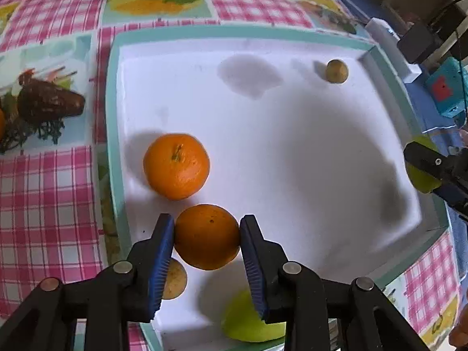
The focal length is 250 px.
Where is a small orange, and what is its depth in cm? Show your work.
Location: (176, 161)
Opposite edges: (161, 135), (191, 195)
Apparent size = √((191 - 161)² + (195 - 135)²) = 67 px
Real size ≈ 3.8 cm
Distance = focal length · real size / apparent size = 250 · 3.8 / 67 = 14.2 cm
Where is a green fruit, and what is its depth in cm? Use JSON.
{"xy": [243, 323], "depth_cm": 10.9}
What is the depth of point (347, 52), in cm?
23.8
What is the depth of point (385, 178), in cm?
19.2
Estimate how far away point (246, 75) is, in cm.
20.5
